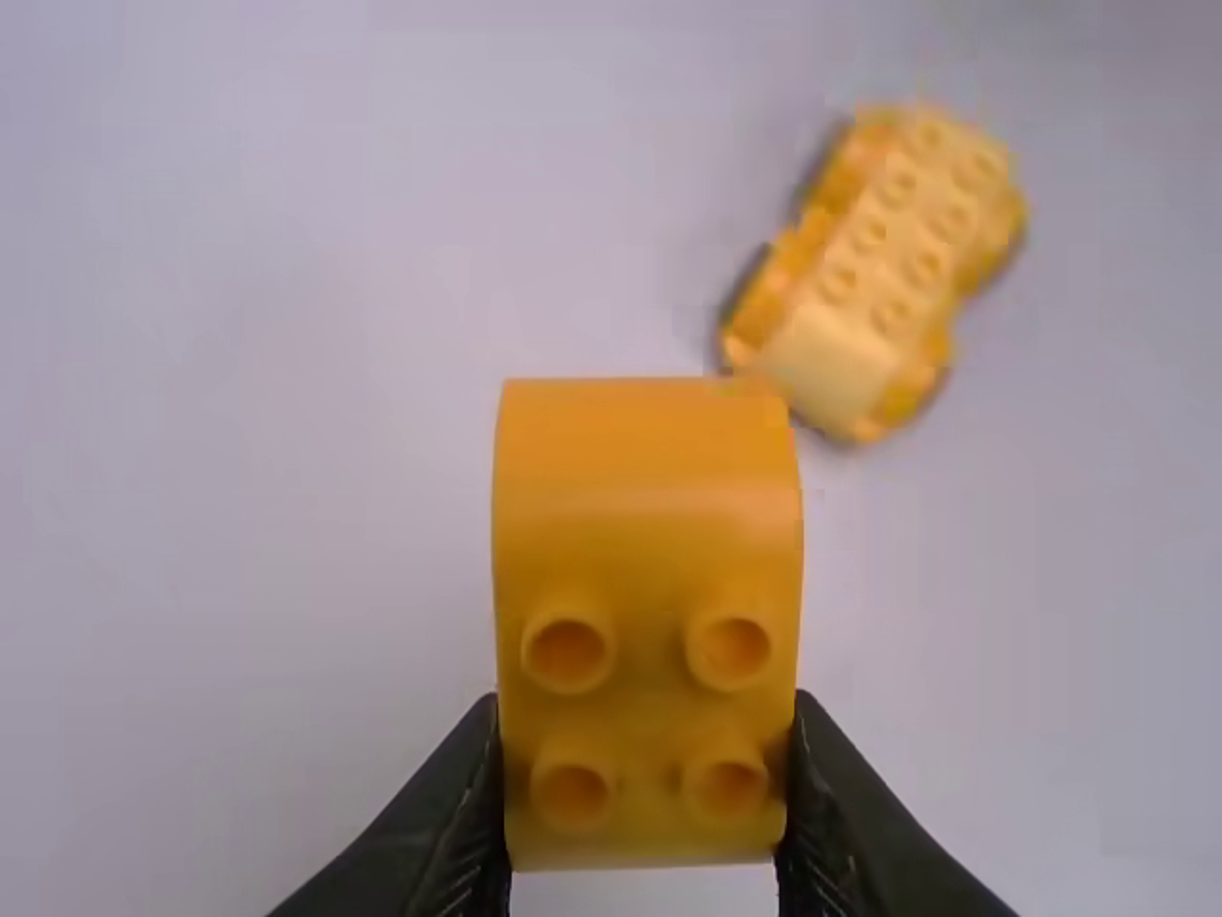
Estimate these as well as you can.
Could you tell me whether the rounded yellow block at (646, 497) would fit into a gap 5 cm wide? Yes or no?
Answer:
Yes.
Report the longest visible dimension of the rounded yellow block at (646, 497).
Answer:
5.4 cm.
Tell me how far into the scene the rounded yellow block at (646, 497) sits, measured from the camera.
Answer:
7.5 cm.
